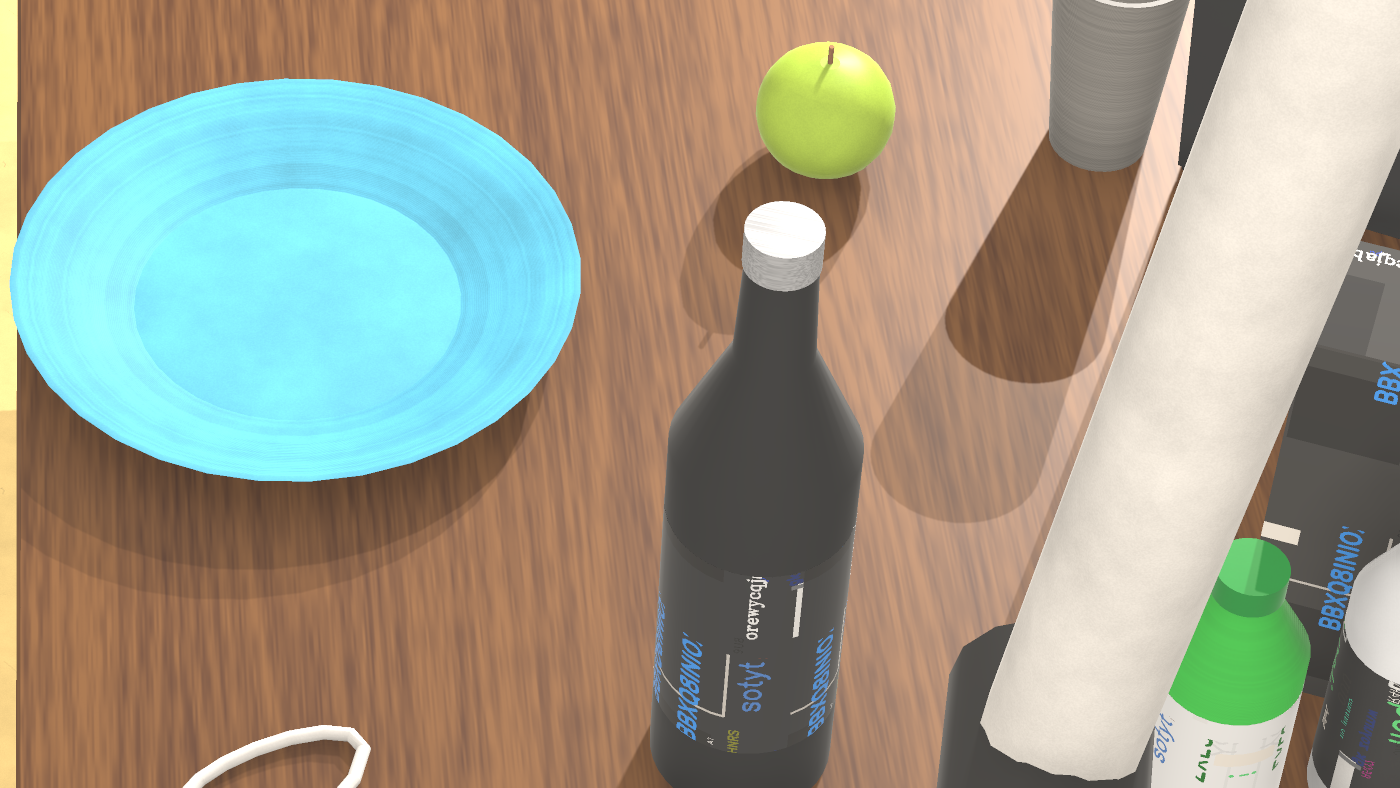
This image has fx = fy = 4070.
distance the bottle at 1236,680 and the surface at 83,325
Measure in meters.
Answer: 0.56
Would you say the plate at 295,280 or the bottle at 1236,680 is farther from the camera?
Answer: plate
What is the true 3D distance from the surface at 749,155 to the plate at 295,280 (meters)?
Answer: 0.23
